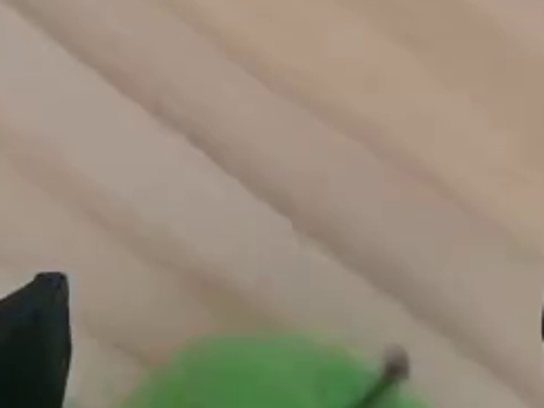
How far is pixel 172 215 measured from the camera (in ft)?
0.622

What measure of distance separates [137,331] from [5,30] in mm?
90

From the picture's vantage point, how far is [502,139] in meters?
0.201

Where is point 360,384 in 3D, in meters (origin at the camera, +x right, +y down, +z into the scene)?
(0.022, 0.046, 0.185)

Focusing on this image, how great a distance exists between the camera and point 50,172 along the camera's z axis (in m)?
0.189

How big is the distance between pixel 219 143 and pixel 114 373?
2.57 inches

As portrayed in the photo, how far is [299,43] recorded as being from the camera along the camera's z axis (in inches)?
7.94

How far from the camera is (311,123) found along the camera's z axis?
0.648ft

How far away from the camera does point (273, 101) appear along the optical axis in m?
0.198

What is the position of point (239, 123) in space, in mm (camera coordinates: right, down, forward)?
(-9, -22, 196)

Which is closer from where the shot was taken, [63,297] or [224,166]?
[63,297]

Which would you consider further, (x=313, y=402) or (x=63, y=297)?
(x=313, y=402)

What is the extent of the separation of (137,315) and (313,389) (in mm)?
48

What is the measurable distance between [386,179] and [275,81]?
0.134 feet

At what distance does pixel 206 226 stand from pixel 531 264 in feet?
0.287

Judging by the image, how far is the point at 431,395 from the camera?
18.6 centimetres

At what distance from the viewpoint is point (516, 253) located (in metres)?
0.195

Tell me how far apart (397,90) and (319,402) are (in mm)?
87

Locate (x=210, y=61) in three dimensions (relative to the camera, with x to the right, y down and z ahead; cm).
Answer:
(-1.7, -4.0, 19.8)

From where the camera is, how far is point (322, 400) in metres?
0.183

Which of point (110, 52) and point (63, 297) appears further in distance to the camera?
point (110, 52)
